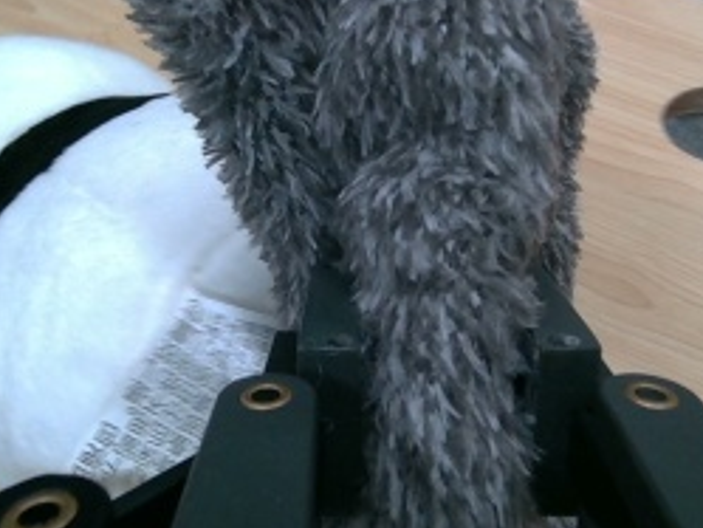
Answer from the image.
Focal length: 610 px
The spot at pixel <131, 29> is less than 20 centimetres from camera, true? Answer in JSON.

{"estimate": false}

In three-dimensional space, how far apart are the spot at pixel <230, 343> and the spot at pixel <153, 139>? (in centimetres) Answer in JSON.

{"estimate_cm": 6.4}

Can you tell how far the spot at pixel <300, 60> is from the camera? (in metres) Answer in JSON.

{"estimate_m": 0.091}

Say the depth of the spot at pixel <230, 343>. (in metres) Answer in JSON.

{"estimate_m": 0.126}

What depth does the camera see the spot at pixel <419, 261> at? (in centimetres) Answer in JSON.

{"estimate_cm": 7.8}

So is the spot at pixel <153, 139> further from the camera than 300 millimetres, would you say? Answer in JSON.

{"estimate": false}

